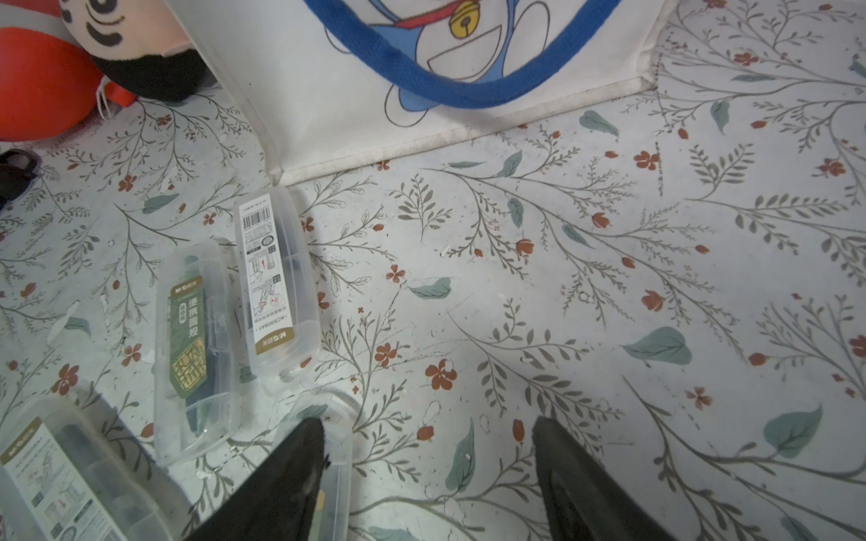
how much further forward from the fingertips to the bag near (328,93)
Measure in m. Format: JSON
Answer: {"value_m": 0.181}
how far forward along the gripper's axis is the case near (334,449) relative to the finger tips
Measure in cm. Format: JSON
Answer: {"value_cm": 4.3}
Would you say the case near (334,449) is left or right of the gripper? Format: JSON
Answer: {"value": "left"}
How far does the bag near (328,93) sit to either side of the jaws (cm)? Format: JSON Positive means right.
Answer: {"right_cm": -7.4}
